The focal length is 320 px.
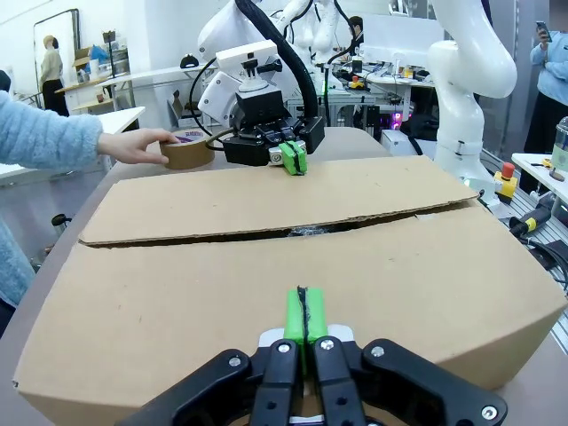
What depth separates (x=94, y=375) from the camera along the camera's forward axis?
126mm

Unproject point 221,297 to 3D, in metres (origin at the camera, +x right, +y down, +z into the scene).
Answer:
(-0.034, 0.045, 0.175)

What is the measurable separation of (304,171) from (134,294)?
195 millimetres

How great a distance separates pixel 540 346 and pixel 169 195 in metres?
0.394

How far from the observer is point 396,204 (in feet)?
0.831

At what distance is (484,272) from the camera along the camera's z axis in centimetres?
18.3

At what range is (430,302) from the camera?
0.546ft

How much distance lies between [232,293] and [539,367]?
0.287m

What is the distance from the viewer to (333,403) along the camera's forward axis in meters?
0.074

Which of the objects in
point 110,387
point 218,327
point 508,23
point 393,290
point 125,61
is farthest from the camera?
point 125,61

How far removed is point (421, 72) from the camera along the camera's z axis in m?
2.009

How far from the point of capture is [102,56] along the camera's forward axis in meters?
3.510

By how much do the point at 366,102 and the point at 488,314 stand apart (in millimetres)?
2071

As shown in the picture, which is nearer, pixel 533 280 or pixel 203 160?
pixel 533 280

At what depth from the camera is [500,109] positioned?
2882 mm

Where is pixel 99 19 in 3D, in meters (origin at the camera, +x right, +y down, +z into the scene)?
(-2.860, -3.087, 3.768)

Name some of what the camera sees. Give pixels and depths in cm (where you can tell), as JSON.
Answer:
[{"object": "clocks", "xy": [308, 232]}, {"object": "cardboard box", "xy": [177, 303], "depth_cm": 17.2}]

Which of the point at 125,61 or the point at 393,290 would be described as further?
the point at 125,61
